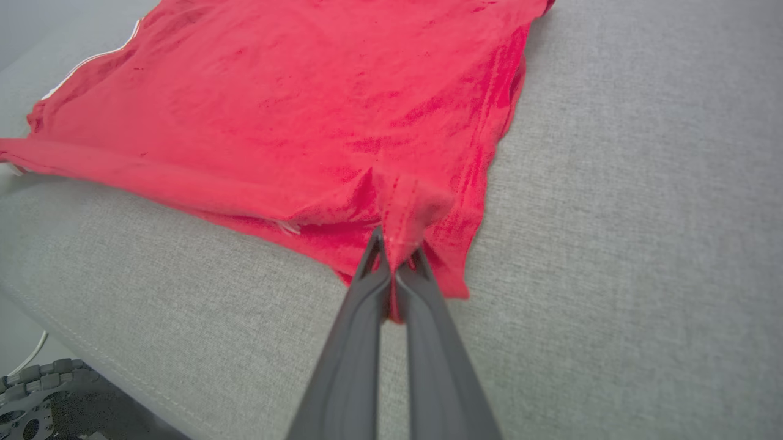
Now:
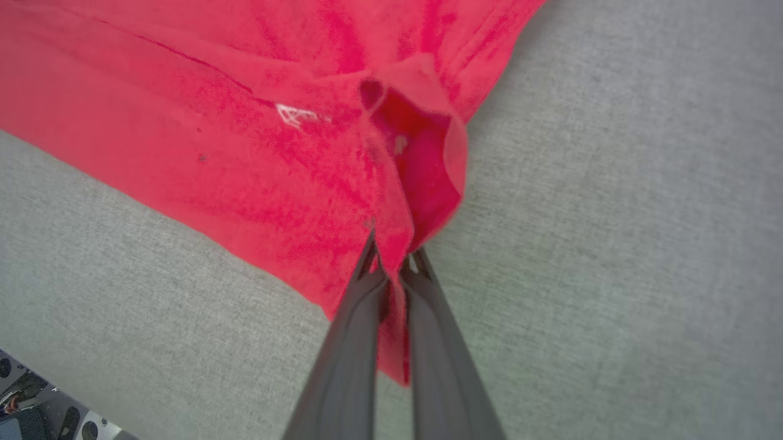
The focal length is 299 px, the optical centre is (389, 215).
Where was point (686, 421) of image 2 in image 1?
[706, 338]
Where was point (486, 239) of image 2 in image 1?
[505, 206]
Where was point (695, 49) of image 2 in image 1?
[627, 88]
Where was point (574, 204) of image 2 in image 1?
[564, 179]
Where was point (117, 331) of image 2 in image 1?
[217, 299]
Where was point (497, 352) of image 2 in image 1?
[527, 286]
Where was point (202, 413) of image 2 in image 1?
[280, 366]
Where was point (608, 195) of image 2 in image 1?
[588, 173]
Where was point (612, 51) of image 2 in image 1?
[570, 94]
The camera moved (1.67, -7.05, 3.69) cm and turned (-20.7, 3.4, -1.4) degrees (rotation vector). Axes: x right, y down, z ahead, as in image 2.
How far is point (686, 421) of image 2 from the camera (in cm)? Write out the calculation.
Match in image 1: (706, 338)
Lens distortion: too large to triangulate
Estimated depth ≈ 10.6 cm
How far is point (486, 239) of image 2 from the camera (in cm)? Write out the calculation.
Match in image 1: (505, 206)
Lens distortion: small
With the camera's turn undone = (505, 206) rotated by (20.7, -3.4, 1.4) degrees = (495, 96)
Parallax in y = 96 - 239 = -143 px
Pixels from centre = 96 - 215 = -119 px
Depth = (focal length × move down - pixels from centre × move ahead) / parallax = (299 × (-7.05) - (-119) × 3.69) / (-143) = (-2107.95 - (-439.11)) / (-143) = -1668.84 / (-143) = 11.7 cm
